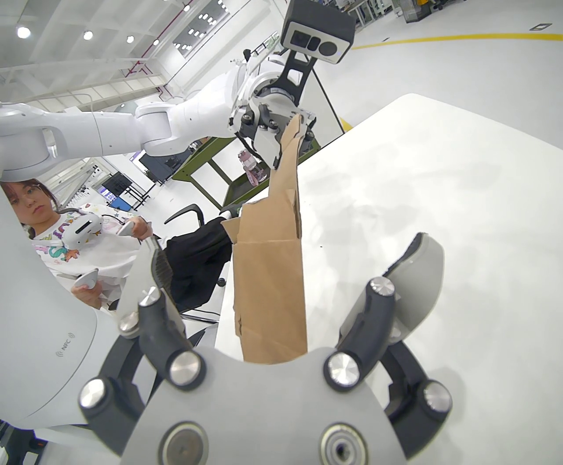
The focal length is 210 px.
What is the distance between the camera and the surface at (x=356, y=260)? 12.7 inches, roughly.
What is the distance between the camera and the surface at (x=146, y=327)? 2.6 inches, roughly.
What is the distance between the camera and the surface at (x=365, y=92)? 64.5 inches, roughly.
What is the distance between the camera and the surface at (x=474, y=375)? 6.5 inches, roughly.
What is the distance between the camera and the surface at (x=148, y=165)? 158.8 inches, roughly.
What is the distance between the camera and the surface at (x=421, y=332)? 8.4 inches, roughly.
